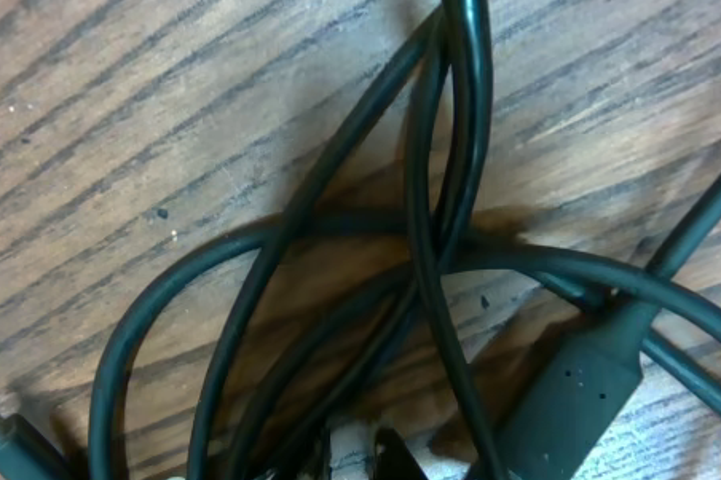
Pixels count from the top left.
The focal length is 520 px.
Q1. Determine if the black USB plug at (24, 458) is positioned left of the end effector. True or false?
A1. True

